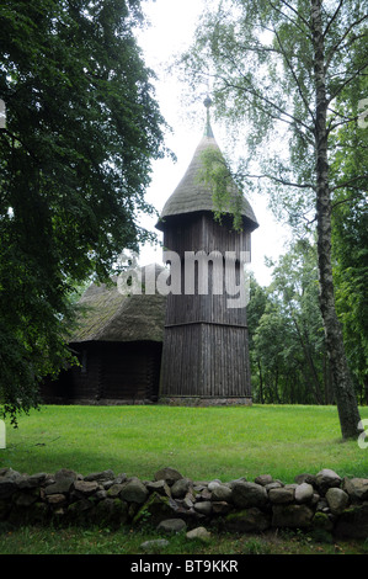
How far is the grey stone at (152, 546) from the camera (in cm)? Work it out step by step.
Edge pixels: (139, 547), (169, 544)
Actual span ≈ 30.4 cm
Span in pixels = √((169 − 139)² + (547 − 544)²) = 30 px
Focal length ≈ 440 px
Distance = focal length × actual span ÷ span in pixels = 440 × 30.4 ÷ 30 = 445.9 cm
